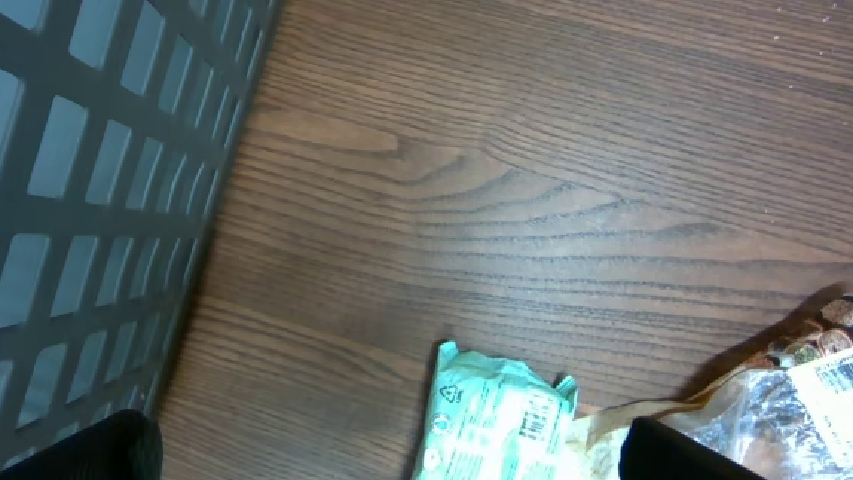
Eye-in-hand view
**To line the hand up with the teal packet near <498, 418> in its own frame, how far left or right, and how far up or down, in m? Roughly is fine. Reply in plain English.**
To line the gripper up with the teal packet near <498, 418> in its own frame, it should move 0.06 m right and 0.11 m down.

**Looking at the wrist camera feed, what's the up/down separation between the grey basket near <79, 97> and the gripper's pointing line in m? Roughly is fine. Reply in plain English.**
The up/down move of the end effector in its own frame that lines it up with the grey basket near <79, 97> is 0.06 m up.

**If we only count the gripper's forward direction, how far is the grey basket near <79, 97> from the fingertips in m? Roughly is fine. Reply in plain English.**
Measured along the approach axis, the fingertips are short of the grey basket near <79, 97> by 0.07 m.

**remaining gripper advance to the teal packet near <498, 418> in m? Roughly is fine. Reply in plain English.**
Along where the gripper points, the separation between its tips and the teal packet near <498, 418> is 0.13 m.

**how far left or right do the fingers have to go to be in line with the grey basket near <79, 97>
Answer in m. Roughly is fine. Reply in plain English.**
To be in line with the grey basket near <79, 97>, the fingertips should slide 0.08 m left.

